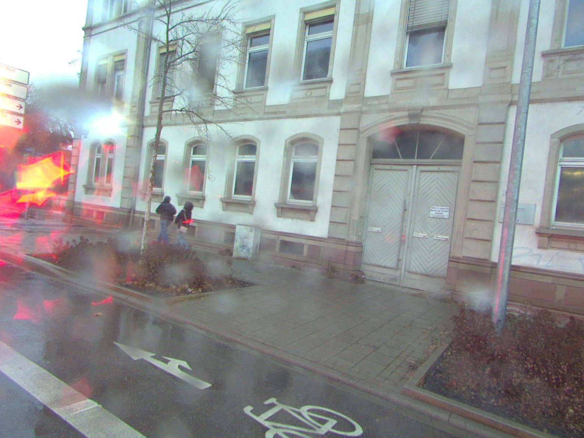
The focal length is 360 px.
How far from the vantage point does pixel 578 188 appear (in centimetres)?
714

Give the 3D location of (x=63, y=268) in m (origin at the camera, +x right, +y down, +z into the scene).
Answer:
(-4.72, 1.00, 7.75)

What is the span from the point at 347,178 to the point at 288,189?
7.19 feet

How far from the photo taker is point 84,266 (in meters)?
7.82

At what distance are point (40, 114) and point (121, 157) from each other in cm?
316

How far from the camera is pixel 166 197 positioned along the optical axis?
14589 millimetres

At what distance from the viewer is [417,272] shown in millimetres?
9149

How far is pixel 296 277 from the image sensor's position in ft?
30.4

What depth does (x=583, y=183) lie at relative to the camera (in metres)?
7.13

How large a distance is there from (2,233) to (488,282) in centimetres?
1453

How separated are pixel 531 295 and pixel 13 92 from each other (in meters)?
18.4

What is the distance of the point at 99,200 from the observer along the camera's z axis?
56.1ft

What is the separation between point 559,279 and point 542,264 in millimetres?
417

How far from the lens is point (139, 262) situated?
292 inches

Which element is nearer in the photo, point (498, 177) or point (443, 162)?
point (498, 177)

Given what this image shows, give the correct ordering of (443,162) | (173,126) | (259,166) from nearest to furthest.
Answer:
(443,162)
(259,166)
(173,126)

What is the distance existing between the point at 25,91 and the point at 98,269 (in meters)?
11.3

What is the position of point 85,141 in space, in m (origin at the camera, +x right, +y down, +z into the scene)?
(-9.95, -3.57, 18.16)

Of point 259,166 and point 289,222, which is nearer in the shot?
point 289,222

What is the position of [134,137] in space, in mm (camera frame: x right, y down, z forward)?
(-6577, -3274, 15642)

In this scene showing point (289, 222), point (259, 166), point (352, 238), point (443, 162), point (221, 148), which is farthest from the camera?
point (221, 148)

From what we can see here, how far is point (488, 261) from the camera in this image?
25.5 ft

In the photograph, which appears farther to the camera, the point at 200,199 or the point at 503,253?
the point at 200,199
